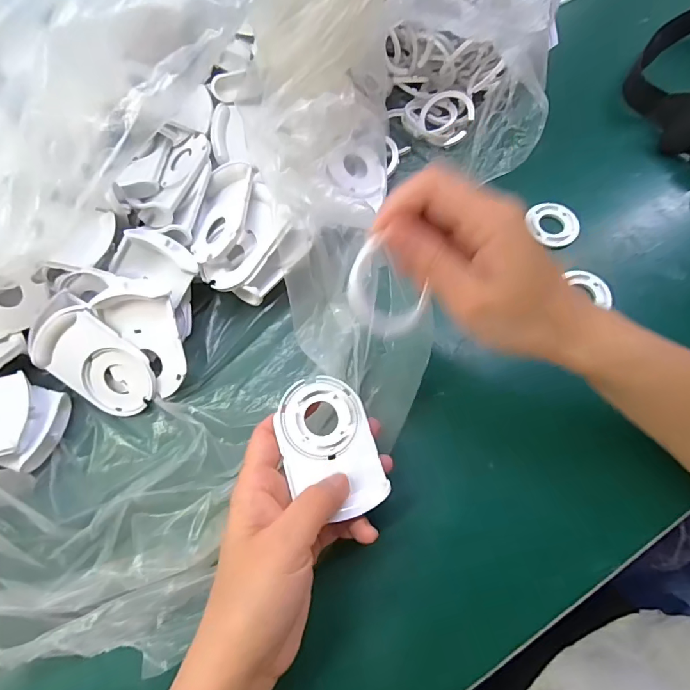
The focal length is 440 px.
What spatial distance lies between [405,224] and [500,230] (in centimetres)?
4.5

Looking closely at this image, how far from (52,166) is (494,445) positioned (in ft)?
1.256

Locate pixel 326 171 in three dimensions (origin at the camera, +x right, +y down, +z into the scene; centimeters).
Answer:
(-1.5, -14.7, 36.9)

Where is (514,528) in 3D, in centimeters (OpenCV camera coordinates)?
(11.1, 12.0, 28.6)

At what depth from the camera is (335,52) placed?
1.015 feet

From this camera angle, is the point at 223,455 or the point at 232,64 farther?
the point at 232,64

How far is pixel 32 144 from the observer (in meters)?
0.316

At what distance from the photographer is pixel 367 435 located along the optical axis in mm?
271

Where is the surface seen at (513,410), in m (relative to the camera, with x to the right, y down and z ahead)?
(0.120, 0.047, 0.310)

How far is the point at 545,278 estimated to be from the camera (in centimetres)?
21.1

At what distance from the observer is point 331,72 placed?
320mm

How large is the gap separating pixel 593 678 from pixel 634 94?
508 millimetres

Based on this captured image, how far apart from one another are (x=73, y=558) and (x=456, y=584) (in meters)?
0.238

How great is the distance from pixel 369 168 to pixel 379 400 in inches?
8.19

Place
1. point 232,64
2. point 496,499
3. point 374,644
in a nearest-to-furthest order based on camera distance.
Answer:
1. point 374,644
2. point 496,499
3. point 232,64

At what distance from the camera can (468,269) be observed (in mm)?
222

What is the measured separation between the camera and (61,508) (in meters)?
0.288

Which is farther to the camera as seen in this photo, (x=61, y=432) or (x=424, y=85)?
(x=424, y=85)

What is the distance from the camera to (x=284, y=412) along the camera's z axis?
0.873ft

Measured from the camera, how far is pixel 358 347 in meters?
0.321

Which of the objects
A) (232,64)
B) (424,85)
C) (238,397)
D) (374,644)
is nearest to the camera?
(374,644)

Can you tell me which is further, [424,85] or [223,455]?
[424,85]

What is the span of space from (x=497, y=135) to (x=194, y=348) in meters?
0.318
